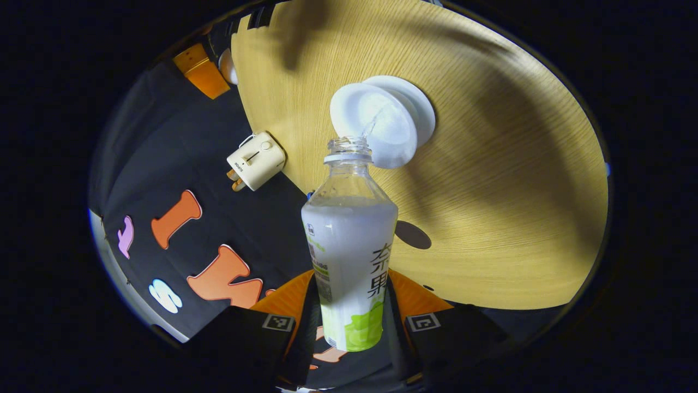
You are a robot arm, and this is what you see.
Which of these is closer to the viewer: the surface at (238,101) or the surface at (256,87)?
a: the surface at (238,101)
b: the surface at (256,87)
b
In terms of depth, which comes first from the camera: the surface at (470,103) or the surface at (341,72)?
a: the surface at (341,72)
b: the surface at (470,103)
b
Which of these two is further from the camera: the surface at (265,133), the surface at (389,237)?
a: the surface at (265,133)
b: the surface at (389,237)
a
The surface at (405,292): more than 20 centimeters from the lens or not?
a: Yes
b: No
b
